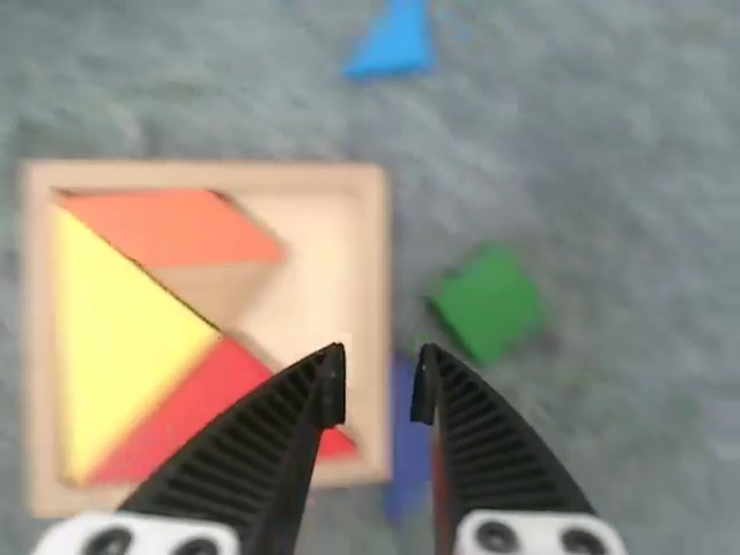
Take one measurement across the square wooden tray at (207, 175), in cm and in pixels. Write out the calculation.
Real size ≈ 13.1 cm
Opposite edges: (26, 339), (390, 333)
Apparent size = √((390 − 26)² + (339 − 333)²) = 364 px
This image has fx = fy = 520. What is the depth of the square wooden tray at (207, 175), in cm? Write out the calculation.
Depth = focal length × real size ÷ apparent size = 520 × 13.1 ÷ 364 = 18.7 cm
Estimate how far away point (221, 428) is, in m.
0.10
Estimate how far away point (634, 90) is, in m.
0.23
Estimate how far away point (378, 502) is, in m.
0.22
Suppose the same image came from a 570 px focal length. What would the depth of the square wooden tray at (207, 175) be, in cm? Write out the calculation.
Depth = focal length × real size ÷ apparent size = 570 × 13.1 ÷ 364 = 20.5 cm
